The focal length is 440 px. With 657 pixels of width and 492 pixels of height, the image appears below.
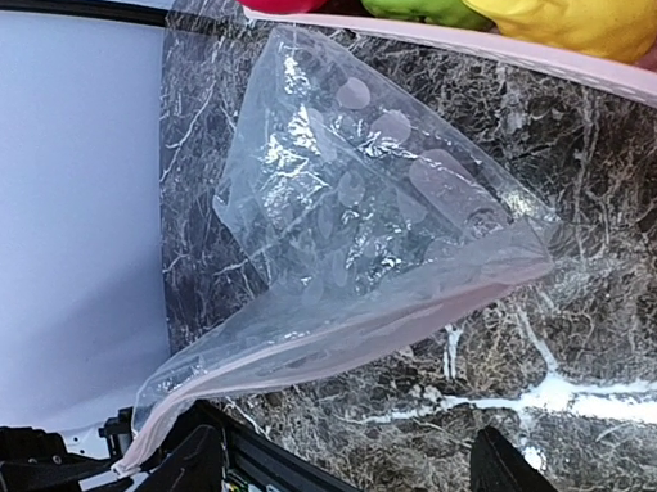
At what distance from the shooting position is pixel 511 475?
70 millimetres

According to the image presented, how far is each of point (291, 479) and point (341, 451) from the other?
10.8 cm

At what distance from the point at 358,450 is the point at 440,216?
0.191 m

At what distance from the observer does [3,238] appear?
2.023 feet

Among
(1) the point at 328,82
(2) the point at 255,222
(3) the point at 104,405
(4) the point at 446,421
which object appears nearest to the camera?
(4) the point at 446,421

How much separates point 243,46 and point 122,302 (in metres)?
0.506

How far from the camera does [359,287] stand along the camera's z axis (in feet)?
0.997

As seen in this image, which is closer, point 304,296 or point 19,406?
point 304,296

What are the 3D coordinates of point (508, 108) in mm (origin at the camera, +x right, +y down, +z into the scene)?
(91, -70, 203)

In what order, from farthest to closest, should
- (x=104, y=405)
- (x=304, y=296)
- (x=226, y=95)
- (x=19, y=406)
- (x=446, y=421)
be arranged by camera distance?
(x=104, y=405)
(x=19, y=406)
(x=226, y=95)
(x=304, y=296)
(x=446, y=421)

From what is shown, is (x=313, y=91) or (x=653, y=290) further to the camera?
(x=313, y=91)

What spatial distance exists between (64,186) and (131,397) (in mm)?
396

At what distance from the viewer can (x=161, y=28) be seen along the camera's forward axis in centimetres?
81.2

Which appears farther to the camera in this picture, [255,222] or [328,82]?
[255,222]

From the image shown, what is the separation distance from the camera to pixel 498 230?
0.208 meters

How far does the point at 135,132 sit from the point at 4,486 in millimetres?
707

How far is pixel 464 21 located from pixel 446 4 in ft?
0.045

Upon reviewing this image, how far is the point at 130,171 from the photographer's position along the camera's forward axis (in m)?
0.758

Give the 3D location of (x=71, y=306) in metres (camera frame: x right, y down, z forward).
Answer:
(-0.448, 0.108, 0.675)

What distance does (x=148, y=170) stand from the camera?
77.7 cm

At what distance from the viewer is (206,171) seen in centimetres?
54.8

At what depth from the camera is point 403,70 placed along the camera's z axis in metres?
0.262

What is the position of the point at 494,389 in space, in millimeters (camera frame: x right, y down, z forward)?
(88, 78, 216)
